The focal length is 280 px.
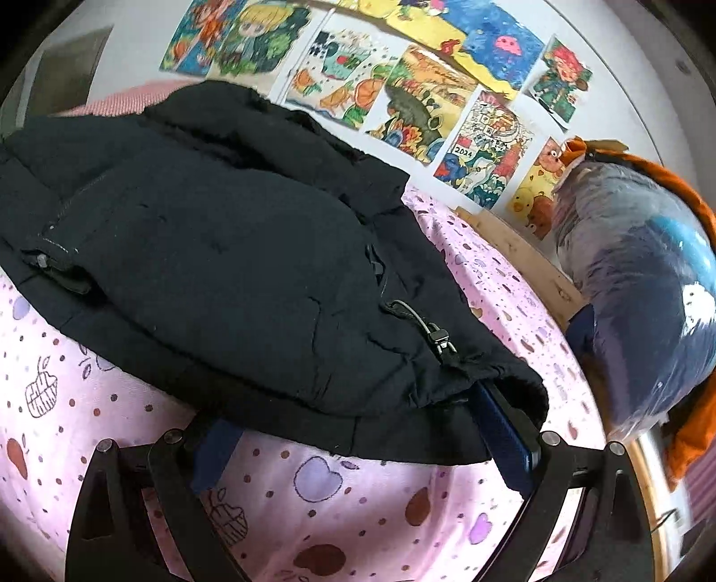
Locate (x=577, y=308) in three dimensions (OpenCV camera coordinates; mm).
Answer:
(417, 14, 410)

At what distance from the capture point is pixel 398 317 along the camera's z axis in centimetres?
14.3

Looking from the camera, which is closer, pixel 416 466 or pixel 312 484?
pixel 312 484

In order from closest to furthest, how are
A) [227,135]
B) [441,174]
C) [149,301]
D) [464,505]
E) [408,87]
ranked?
[149,301] < [464,505] < [227,135] < [408,87] < [441,174]

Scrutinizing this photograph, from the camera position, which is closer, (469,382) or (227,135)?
(469,382)

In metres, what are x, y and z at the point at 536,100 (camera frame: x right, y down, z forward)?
(0.615, -0.704, 0.623)

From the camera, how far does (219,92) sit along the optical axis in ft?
1.210

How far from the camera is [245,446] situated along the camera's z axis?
0.267 ft

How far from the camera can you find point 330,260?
0.416ft

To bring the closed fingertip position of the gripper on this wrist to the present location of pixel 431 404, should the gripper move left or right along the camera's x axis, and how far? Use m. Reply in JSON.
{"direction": "right", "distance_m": 0.030}

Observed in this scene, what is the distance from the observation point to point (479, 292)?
26.9 cm

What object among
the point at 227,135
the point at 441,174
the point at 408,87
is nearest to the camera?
the point at 227,135

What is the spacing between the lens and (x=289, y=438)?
87 mm

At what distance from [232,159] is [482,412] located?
1.204 ft

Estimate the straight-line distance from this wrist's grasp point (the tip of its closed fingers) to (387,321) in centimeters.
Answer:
3.0

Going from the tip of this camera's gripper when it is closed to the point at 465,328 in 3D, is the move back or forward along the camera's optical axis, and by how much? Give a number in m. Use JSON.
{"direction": "forward", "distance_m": 0.028}

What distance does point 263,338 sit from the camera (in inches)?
3.56

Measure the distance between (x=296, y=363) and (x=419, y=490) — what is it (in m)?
0.076

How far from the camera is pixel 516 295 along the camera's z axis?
341mm

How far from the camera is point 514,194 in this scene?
0.846 m

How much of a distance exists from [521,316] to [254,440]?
311mm

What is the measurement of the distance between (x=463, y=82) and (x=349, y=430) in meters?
0.968

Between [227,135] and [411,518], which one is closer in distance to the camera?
[411,518]

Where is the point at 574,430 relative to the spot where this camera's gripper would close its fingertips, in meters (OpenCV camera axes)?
(0.183, 0.075, 0.035)

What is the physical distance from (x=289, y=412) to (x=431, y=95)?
917mm

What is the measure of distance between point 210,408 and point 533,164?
1108 millimetres

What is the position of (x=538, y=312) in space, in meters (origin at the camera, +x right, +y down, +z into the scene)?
(0.251, 0.016, 0.333)
